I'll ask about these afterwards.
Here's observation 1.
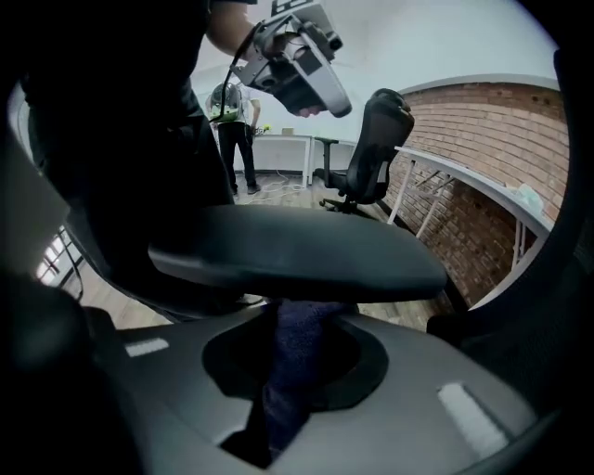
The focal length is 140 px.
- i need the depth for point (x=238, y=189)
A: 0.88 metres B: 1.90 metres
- B: 1.90 metres
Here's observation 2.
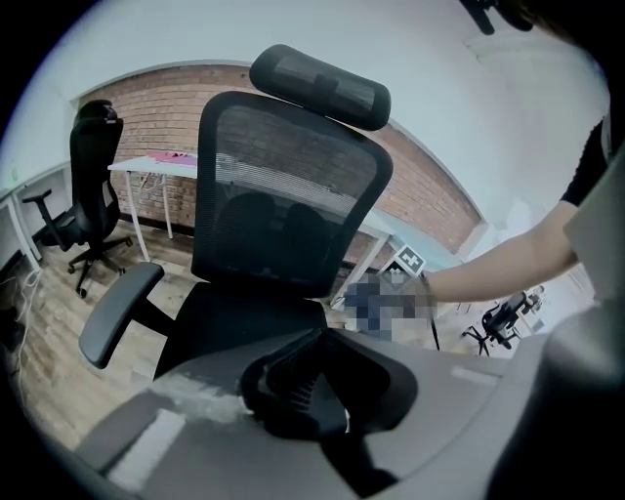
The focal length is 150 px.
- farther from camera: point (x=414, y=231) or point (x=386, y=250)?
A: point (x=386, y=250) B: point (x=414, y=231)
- A: point (x=386, y=250)
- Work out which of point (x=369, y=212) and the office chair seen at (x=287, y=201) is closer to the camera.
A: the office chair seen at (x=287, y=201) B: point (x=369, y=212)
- A: the office chair seen at (x=287, y=201)
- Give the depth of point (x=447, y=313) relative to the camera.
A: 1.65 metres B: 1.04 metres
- A: 1.65 metres
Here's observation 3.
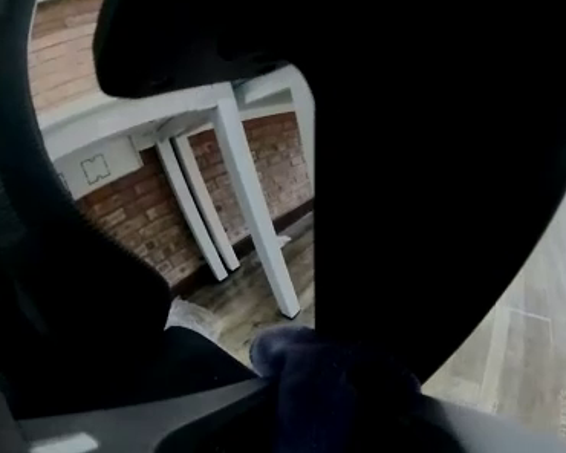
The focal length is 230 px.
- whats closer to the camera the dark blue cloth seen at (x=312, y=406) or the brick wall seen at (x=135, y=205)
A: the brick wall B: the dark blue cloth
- B: the dark blue cloth
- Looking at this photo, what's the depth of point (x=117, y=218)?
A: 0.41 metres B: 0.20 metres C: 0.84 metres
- C: 0.84 metres
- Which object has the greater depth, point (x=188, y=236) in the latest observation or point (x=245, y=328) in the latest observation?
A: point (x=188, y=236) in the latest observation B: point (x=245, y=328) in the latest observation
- A: point (x=188, y=236) in the latest observation
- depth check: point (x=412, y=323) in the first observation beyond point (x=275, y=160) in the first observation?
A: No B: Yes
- A: No
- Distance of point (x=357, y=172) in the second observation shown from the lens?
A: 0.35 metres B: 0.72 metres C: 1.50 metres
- A: 0.35 metres
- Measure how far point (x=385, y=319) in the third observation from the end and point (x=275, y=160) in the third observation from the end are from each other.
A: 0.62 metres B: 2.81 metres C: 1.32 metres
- B: 2.81 metres
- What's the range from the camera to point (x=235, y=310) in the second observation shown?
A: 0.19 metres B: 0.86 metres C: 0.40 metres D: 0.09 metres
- C: 0.40 metres
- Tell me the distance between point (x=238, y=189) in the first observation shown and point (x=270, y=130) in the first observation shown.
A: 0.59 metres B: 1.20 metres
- B: 1.20 metres
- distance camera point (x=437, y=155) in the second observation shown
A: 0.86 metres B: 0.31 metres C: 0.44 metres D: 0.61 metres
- A: 0.86 metres
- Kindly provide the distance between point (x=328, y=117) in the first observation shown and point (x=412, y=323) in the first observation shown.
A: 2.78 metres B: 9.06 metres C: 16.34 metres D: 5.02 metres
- A: 2.78 metres
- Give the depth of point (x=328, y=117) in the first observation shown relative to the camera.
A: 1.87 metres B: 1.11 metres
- A: 1.87 metres
